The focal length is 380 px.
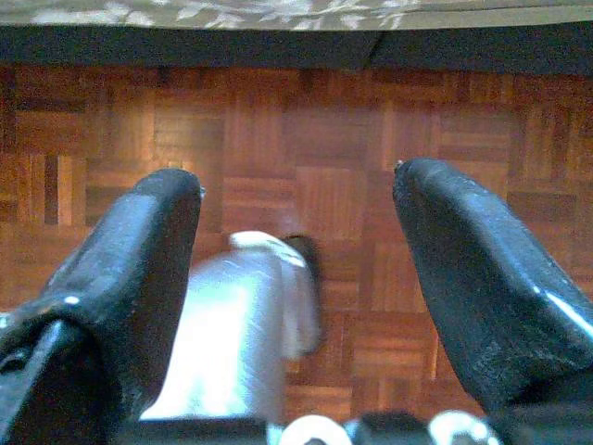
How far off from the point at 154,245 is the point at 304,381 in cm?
69.1

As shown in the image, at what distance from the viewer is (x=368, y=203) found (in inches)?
25.68

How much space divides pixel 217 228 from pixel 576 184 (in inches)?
25.47

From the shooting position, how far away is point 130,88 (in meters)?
0.64

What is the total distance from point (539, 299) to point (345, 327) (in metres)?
0.65

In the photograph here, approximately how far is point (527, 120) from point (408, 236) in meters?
0.69

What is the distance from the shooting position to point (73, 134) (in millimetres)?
655

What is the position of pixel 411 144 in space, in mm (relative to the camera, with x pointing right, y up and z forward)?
(198, 129, 646)

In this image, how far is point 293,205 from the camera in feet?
2.16

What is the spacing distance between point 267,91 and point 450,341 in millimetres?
619

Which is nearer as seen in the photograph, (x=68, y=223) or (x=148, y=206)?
(x=148, y=206)

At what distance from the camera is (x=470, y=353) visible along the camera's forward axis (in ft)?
0.22

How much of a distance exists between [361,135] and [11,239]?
67.3cm

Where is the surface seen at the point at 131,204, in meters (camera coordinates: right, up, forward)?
(-0.031, 0.002, 0.068)

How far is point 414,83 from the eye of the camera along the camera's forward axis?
0.63m

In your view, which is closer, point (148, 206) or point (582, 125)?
point (148, 206)

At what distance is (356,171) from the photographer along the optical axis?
649 mm

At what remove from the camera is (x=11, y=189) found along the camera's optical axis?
2.197ft

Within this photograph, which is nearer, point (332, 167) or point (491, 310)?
point (491, 310)

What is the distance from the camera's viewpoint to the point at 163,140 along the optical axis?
0.65 meters

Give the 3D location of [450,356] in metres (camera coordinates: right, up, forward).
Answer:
(0.030, -0.028, 0.074)
